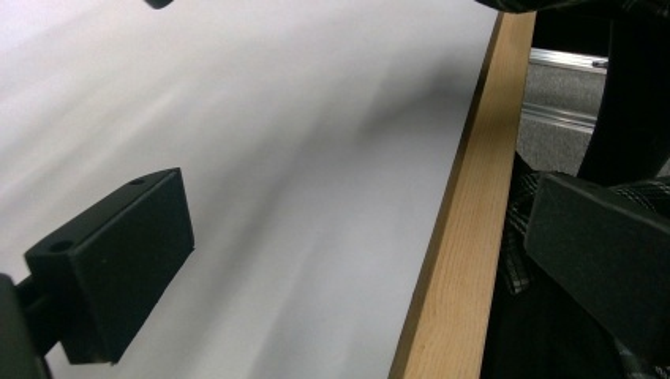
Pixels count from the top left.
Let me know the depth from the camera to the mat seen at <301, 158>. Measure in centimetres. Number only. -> 19.3
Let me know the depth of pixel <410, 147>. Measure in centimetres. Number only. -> 19.6
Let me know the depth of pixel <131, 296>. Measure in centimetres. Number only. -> 6.9
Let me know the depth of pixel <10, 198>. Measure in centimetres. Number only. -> 17.9
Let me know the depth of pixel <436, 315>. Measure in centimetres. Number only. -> 14.7
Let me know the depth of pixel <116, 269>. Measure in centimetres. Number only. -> 6.5
